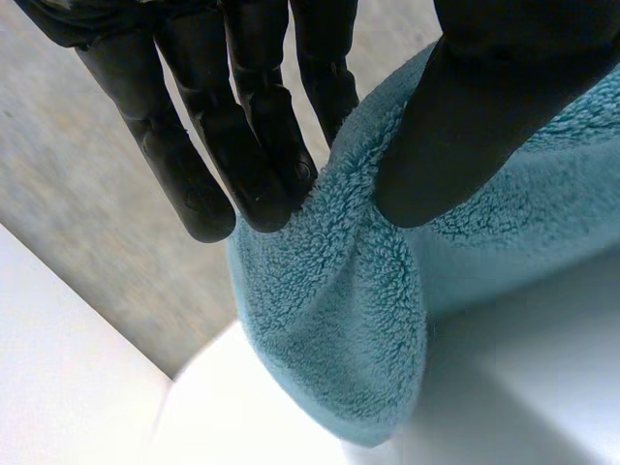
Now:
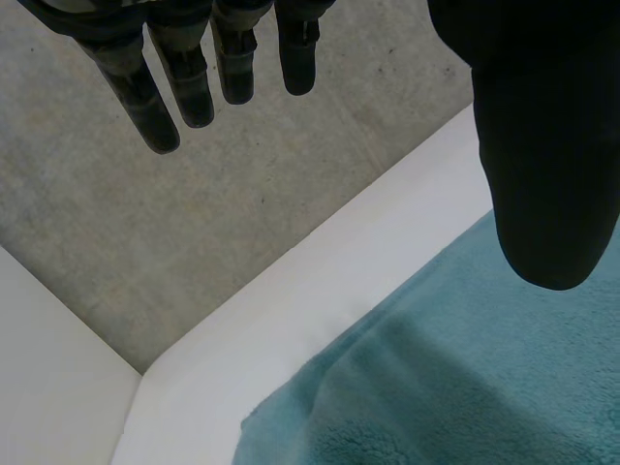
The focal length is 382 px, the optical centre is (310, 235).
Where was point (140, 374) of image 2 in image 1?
[171, 379]
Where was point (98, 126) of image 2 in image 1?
[122, 131]
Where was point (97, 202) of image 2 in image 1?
[124, 208]
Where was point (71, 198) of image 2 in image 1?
[98, 204]
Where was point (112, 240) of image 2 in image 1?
[140, 246]
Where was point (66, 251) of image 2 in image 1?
[95, 257]
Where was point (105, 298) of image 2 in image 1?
[134, 304]
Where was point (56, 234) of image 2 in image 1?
[85, 241]
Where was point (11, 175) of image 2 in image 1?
[40, 184]
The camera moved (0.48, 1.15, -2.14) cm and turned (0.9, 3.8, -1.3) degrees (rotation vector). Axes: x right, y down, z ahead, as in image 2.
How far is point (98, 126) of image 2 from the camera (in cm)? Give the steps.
In image 1: (122, 131)
Lens distortion: small
Without the rotation = (122, 131) rotated by (-0.9, -3.8, 1.3) degrees = (93, 129)
Disparity in x = 93 - 98 = -5 px, too small to triangulate
Depth ≈ 58.6 cm
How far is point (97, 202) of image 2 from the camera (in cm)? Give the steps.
In image 1: (124, 208)
Lens distortion: small
Without the rotation = (124, 208) rotated by (-0.9, -3.8, 1.3) degrees = (92, 209)
Disparity in y = 209 - 202 = 7 px, too small to triangulate
Depth ≈ 60.4 cm
